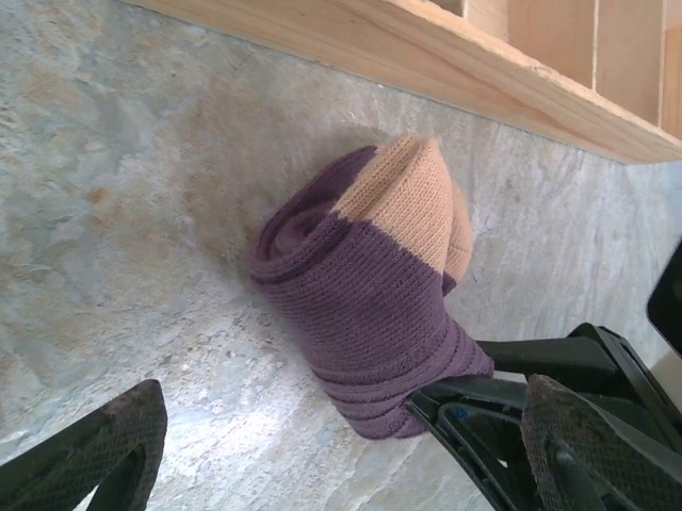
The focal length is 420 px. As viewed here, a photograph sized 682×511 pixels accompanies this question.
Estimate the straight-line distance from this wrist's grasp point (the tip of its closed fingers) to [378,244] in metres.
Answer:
0.04

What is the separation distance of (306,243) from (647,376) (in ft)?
0.50

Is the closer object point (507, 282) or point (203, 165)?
point (203, 165)

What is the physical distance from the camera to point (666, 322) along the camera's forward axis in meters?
0.15

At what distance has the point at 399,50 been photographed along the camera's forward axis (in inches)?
5.91

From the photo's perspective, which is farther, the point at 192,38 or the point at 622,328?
the point at 622,328

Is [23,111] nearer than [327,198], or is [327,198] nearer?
[23,111]

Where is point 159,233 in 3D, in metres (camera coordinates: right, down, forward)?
(-0.056, -0.007, 0.130)

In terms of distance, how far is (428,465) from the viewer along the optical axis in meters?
0.22

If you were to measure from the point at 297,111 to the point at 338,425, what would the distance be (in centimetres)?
13.0

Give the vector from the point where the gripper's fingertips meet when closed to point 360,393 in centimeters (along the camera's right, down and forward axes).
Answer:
(0.6, 1.2, 4.4)

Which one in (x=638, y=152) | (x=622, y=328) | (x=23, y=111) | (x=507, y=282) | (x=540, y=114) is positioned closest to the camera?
(x=23, y=111)

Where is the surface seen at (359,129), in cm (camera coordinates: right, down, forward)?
(0.8, -5.5, 17.9)

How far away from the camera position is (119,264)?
123mm

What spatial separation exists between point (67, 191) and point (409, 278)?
0.324ft

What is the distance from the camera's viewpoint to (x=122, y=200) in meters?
0.12

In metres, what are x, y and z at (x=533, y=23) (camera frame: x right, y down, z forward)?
(0.107, -0.129, 0.228)

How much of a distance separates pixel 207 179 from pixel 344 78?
0.07 m

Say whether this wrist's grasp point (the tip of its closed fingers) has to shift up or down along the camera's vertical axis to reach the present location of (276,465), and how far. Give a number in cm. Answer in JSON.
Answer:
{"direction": "down", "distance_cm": 4.7}

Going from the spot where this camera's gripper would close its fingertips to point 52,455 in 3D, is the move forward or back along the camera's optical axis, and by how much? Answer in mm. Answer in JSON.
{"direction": "back", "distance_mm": 34}

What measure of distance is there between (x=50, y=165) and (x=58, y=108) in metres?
0.02

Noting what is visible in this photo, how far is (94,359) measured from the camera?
12.0 centimetres

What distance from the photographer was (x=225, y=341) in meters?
0.14

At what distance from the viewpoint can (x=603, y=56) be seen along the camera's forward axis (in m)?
0.29

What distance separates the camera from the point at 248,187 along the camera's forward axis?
148 millimetres

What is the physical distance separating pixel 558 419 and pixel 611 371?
0.10m

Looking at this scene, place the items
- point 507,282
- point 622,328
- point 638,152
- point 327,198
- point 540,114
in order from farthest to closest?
1. point 622,328
2. point 638,152
3. point 507,282
4. point 540,114
5. point 327,198
